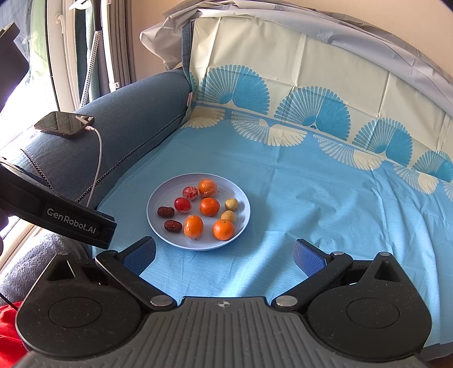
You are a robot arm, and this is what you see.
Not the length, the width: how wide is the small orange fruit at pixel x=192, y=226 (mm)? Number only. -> 35
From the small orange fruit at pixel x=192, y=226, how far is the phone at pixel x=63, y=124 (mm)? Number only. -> 360
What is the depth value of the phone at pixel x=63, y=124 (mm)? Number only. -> 348
